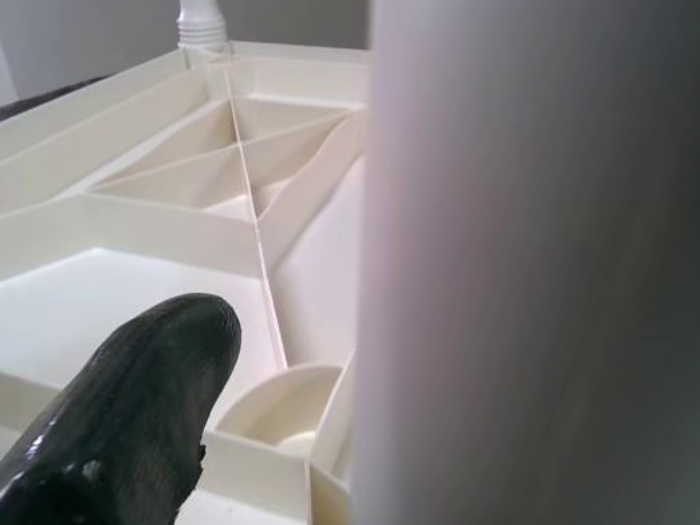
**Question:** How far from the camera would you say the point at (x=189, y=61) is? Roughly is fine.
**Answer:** 55 cm

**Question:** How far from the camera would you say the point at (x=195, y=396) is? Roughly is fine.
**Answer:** 8 cm

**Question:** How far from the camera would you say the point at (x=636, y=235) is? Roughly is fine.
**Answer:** 8 cm

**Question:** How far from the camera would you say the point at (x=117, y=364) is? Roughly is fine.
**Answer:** 7 cm

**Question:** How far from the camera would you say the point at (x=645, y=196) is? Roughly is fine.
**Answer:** 8 cm

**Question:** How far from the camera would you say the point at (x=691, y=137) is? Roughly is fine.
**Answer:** 8 cm

